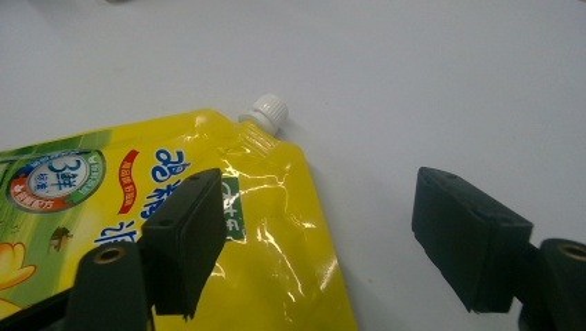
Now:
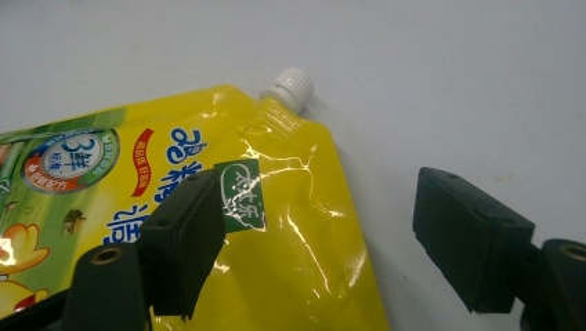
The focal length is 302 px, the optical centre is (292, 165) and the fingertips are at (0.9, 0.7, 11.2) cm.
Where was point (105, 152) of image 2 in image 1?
[91, 172]
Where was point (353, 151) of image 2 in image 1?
[324, 168]
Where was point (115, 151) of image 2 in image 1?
[101, 171]
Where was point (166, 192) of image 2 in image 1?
[152, 209]
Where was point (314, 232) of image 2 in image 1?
[288, 242]
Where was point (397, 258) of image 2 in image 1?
[362, 264]
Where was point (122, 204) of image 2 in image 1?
[109, 221]
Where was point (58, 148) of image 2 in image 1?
[44, 168]
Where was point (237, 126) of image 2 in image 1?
[217, 147]
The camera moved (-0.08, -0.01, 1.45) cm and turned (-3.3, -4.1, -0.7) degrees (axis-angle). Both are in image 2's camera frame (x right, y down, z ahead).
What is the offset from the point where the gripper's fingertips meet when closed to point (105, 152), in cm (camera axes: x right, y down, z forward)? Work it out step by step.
Same point in image 1: (91, 172)
Lens distortion: small
Without the rotation = (91, 172) rotated by (3.3, 4.1, 0.7) degrees = (121, 152)
Shift in x = 121 - 105 = 16 px
Pixels from centre = 121 - 292 = -171 px
Depth = (focal length * move right - pixels from centre * move ahead) / shift = (302 * (-0.08) - (-171) * 1.45) / 16 = (-24.16 - (-247.95)) / 16 = 223.79 / 16 = 14.0 cm
Right of the camera = (x - centre x) * depth / focal length = (105 - 292) * 14.0 / 302 = -8.7 cm
Down from the camera = (y - centre y) * depth / focal length = (152 - 165) * 14.0 / 302 = -0.6 cm
Offset = (right, down, depth) - fingertips = (-8.7, -0.6, 14.0) - (0.9, 0.7, 11.2) = (-9.6, -1.3, 2.8) cm
Between the fingers? no
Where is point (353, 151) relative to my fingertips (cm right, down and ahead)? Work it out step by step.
Same point in image 1: (324, 168)
Lens distortion: small
Without the rotation = (324, 168) rotated by (3.3, 4.1, 0.7) degrees = (346, 151)
Shift in x = 346 - 353 = -7 px, too small to triangulate
Depth by eye ≈ 15.1 cm
Right of the camera = (x - centre x) * depth / focal length = (353 - 292) * 15.1 / 302 = 3.1 cm
Down from the camera = (y - centre y) * depth / focal length = (151 - 165) * 15.1 / 302 = -0.7 cm
Offset = (right, down, depth) - fingertips = (3.1, -0.7, 15.1) - (0.9, 0.7, 11.2) = (2.2, -1.4, 3.9) cm
Between the fingers? no
